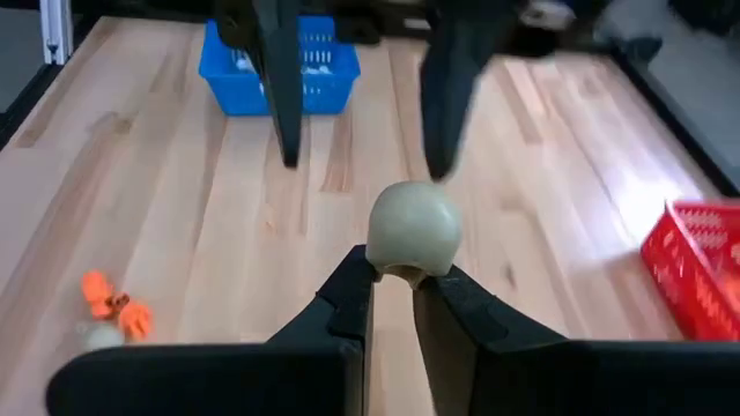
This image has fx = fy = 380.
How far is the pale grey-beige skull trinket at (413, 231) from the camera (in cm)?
8.2
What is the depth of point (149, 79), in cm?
41.7
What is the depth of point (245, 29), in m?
0.142
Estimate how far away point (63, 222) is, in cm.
30.0
